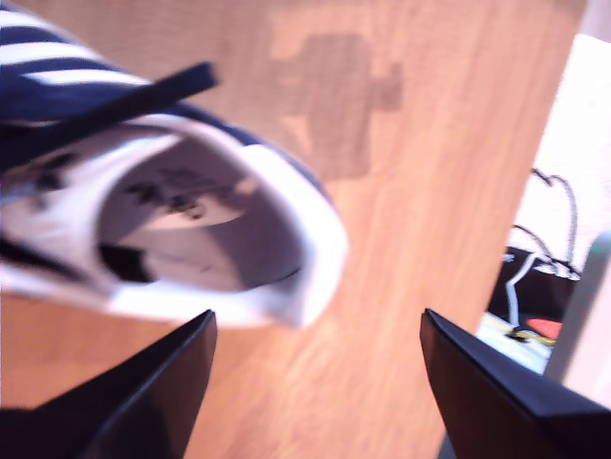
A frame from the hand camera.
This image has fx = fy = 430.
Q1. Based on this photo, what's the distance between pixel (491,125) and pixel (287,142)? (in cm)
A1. 11.5 cm

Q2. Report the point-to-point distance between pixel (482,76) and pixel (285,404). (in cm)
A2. 21.9 cm

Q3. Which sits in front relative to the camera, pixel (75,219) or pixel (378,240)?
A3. Pixel (75,219)

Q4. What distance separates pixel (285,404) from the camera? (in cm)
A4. 25.9 cm

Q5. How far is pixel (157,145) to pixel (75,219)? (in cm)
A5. 3.8 cm

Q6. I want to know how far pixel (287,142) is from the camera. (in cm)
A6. 23.7 cm

